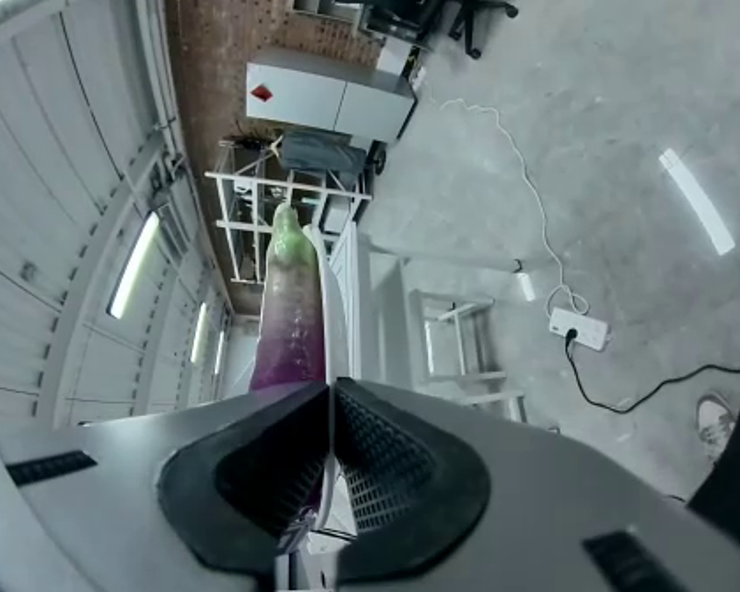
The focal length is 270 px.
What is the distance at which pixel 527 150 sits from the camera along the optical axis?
1.071 metres

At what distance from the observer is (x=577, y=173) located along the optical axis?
837 mm

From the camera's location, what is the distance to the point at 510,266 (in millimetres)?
1126

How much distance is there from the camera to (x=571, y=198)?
0.867 m

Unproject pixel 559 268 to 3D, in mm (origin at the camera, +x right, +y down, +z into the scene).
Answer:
(717, -82, 916)

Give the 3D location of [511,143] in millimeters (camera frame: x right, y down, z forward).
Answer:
(743, -741, 1155)

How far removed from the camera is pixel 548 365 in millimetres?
899

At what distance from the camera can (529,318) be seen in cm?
101.9

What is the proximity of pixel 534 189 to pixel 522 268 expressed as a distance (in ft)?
1.160

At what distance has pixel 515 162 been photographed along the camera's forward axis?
1146mm

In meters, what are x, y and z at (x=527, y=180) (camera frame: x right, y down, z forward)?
(0.735, -0.499, 1.075)

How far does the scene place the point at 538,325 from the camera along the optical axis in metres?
0.975

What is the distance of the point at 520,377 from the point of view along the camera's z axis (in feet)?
3.296
